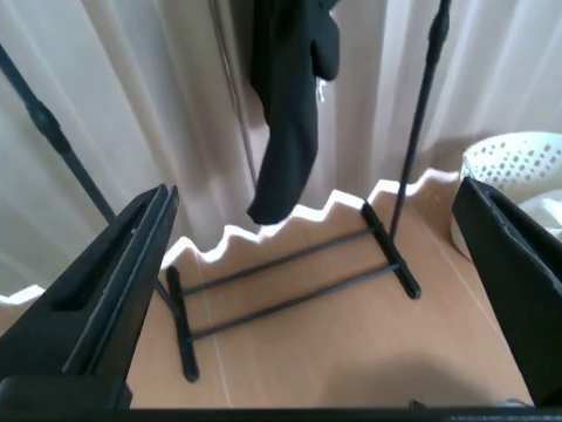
From the viewpoint of this photo, the surface at (438, 324) is one thousand one hundred ninety-eight millimetres away.
The surface at (493, 115) appears at a camera distance of one thousand three hundred seventy-one millimetres.
Relative to the camera, the surface at (308, 56) sits at a depth of four hundred seventy-two millimetres.
Seen from the camera, of the surface at (252, 245) and the surface at (497, 338) the further one is the surface at (252, 245).
